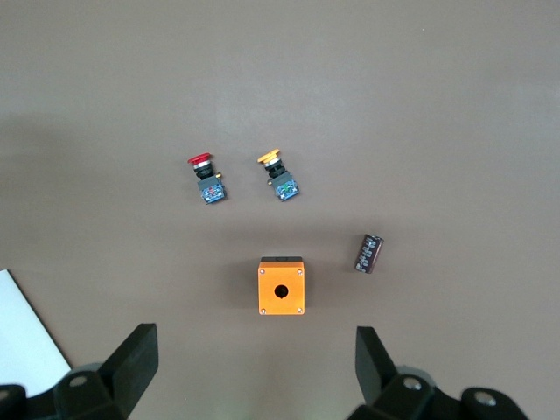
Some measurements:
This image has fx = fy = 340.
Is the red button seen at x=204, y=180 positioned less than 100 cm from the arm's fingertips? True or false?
true

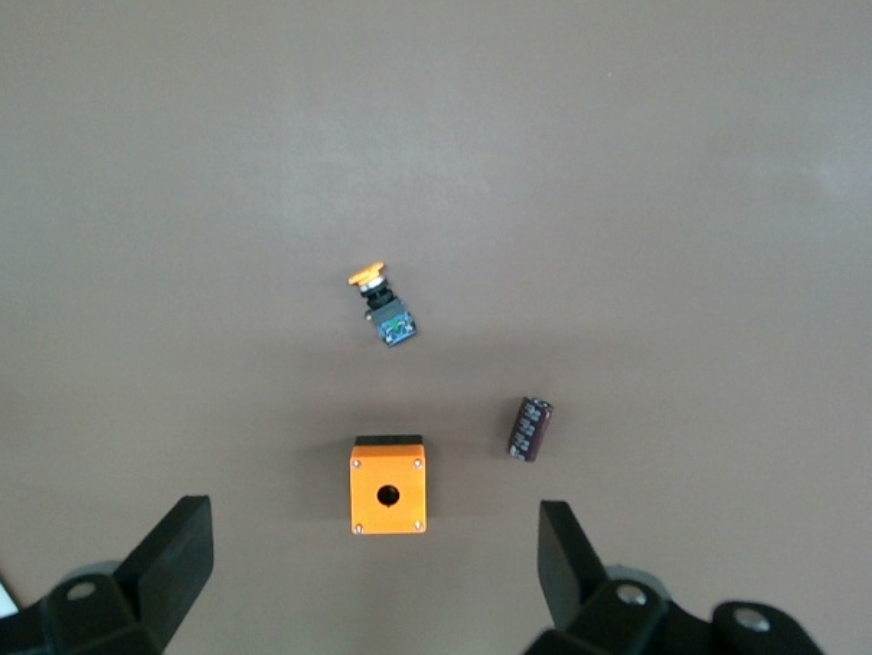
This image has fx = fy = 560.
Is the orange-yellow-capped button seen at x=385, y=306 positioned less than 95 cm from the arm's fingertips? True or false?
true

